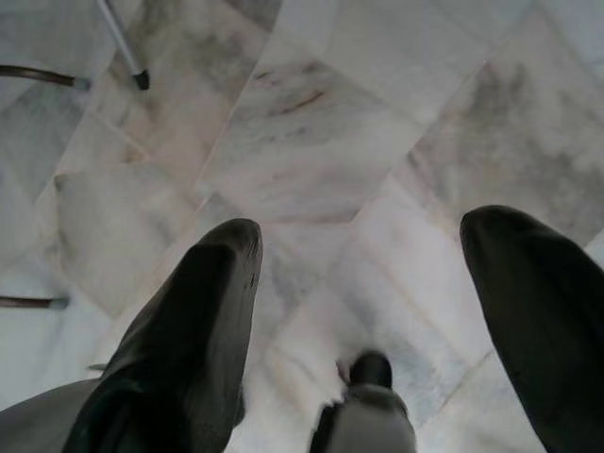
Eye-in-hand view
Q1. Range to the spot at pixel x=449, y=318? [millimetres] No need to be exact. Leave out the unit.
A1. 627

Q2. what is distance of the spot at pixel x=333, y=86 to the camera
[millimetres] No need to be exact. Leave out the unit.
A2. 702

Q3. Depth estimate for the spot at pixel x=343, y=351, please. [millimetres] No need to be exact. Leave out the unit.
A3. 656

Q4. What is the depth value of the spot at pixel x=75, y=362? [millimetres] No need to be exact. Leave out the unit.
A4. 781

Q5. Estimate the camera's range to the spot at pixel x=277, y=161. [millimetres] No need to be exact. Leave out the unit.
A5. 712

